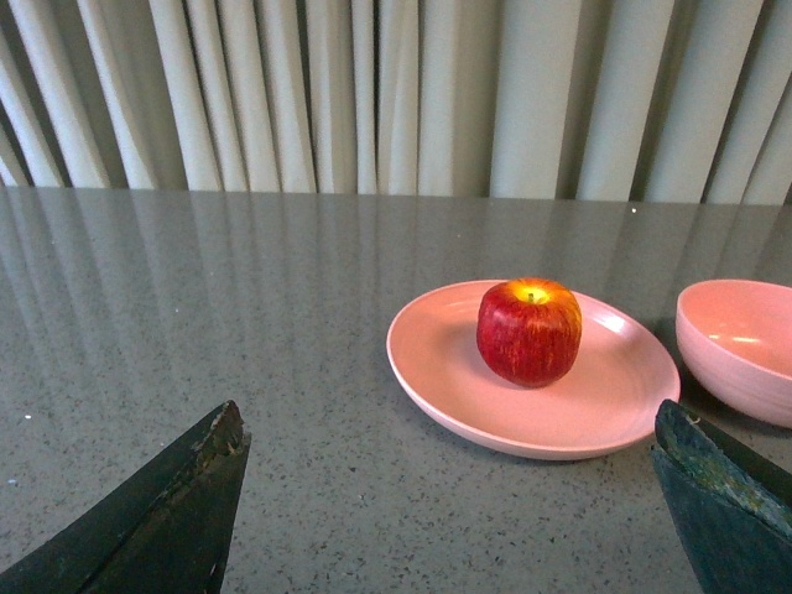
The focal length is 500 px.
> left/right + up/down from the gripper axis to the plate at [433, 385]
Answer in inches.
right 0.7 inches and down 5.8 inches
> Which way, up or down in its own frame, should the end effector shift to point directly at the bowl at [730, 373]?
down
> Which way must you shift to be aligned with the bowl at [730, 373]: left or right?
right
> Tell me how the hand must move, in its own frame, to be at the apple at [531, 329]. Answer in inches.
right 2.9 inches, down 3.7 inches and forward 6.9 inches
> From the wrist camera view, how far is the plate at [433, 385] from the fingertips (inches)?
9.4 inches
